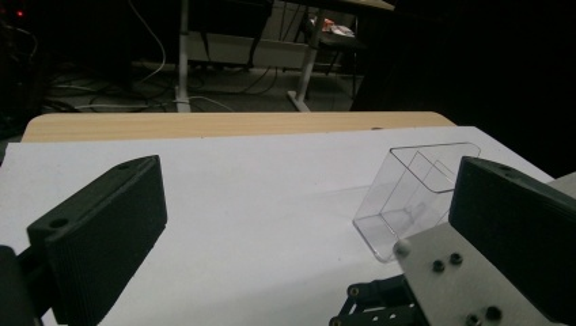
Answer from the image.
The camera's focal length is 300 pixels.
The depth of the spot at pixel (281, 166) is 0.388 metres.
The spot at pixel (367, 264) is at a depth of 0.296 metres.
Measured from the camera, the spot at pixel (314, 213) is 0.334 metres away.
